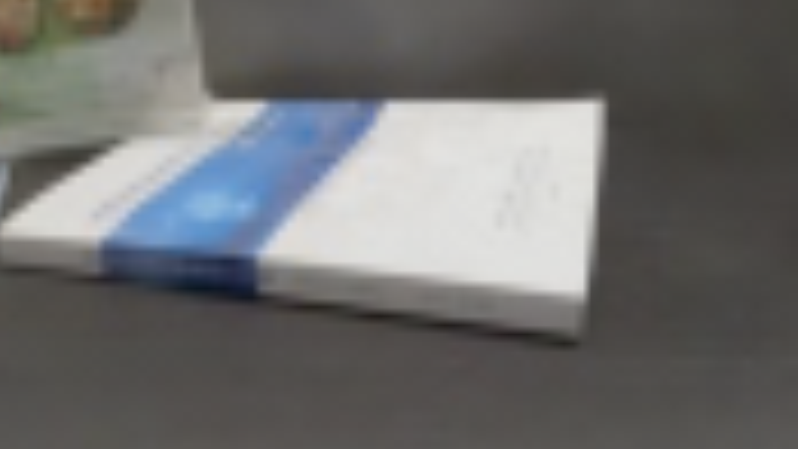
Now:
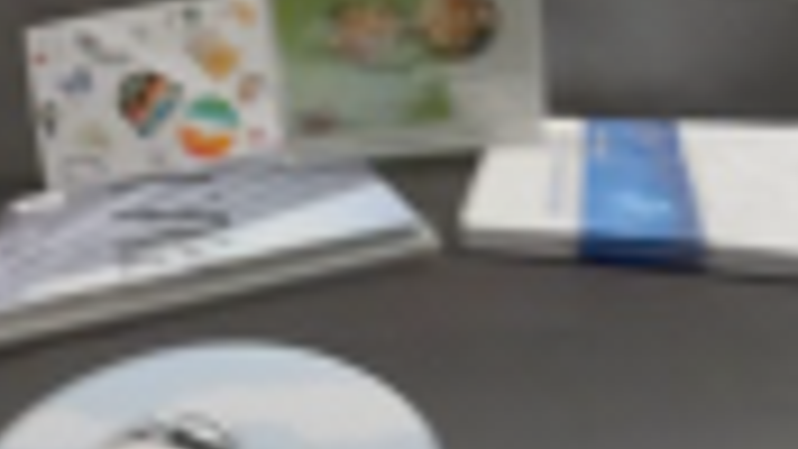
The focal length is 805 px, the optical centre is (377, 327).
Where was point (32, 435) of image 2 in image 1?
out of view
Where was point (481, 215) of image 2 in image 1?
[22, 221]
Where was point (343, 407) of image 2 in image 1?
out of view
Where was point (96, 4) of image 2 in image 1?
out of view
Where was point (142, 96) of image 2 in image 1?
out of view
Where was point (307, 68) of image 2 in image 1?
out of view
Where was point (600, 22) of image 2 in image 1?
out of view
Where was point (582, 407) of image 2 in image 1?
out of view
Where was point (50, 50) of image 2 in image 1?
out of view
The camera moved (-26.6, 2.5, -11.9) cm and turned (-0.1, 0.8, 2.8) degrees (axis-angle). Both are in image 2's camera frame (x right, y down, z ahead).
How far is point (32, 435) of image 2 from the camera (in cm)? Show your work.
Match in image 1: out of view, so can't triangulate
Depth ≈ 37.8 cm
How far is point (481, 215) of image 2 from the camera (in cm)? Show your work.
Match in image 1: (22, 221)
Lens distortion: too large to triangulate
Depth ≈ 51.9 cm
